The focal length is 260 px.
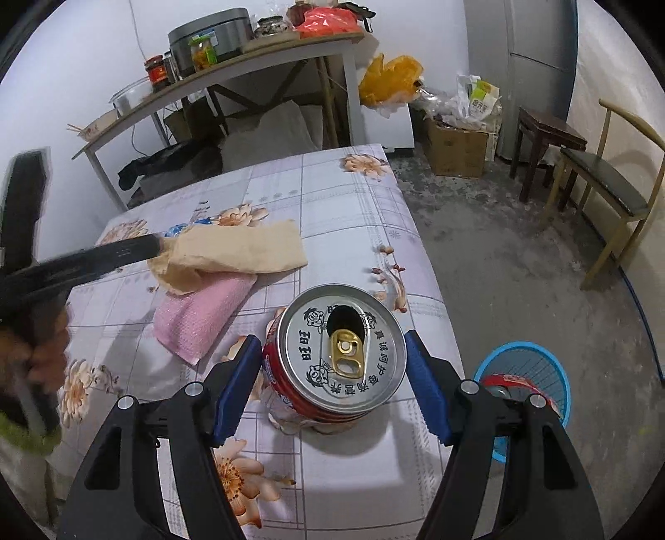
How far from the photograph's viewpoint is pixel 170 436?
0.05 m

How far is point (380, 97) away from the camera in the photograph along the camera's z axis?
1228 mm

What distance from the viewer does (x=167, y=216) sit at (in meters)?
0.42

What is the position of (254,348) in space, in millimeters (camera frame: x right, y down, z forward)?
(-32, 32, 104)

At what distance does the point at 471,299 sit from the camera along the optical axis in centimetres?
73.3

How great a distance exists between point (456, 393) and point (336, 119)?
1516mm

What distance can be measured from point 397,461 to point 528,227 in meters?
1.18

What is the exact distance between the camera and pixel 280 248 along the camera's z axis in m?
0.29

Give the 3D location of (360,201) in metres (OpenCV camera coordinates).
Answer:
(0.041, -0.096, 0.327)

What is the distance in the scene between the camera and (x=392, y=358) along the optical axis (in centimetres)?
10.5

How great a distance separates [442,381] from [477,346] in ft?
2.30

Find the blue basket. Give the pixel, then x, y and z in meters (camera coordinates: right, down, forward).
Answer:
(528, 361), at (0.439, 0.192, 0.412)

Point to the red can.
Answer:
(332, 366)

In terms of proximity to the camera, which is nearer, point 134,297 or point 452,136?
point 134,297

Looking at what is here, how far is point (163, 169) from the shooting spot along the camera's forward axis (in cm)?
85.9

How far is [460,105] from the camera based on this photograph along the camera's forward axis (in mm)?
966

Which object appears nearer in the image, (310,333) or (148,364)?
(310,333)

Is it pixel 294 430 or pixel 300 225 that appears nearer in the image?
pixel 294 430

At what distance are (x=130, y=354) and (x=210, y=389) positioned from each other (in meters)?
0.25
